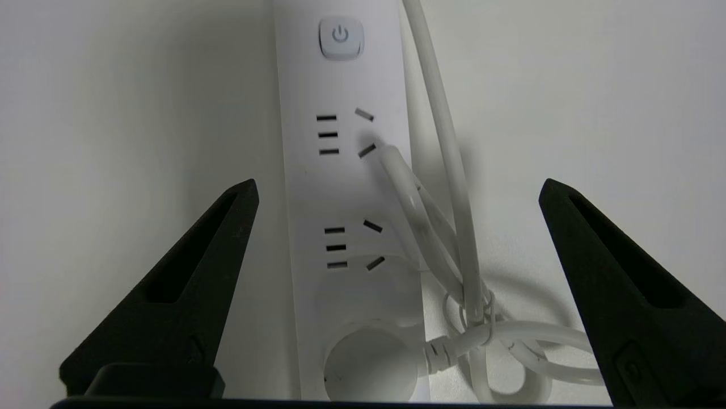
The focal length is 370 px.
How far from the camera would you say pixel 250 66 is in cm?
18.5

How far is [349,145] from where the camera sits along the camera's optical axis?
0.505 feet

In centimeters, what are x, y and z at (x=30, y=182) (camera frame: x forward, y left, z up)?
(16.9, 15.5, 1.2)

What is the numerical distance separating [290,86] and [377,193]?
57mm

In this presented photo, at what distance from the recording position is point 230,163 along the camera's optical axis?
18.1 centimetres

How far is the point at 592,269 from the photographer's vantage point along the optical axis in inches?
3.70

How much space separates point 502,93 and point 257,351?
18.3 centimetres

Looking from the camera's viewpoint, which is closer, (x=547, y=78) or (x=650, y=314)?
(x=650, y=314)

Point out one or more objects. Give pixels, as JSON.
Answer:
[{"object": "cord", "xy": [448, 227]}]

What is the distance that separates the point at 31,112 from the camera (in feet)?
0.562

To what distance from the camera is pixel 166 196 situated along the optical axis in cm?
17.6

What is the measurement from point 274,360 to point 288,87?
0.410 feet

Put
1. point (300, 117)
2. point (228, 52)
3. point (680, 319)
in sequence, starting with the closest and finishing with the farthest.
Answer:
point (680, 319) → point (300, 117) → point (228, 52)

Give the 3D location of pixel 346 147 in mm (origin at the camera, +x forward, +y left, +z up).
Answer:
(154, 8, 26)

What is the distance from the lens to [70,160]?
6.76 inches

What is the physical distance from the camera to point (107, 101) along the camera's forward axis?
0.176 m

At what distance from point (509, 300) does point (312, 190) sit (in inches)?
4.56
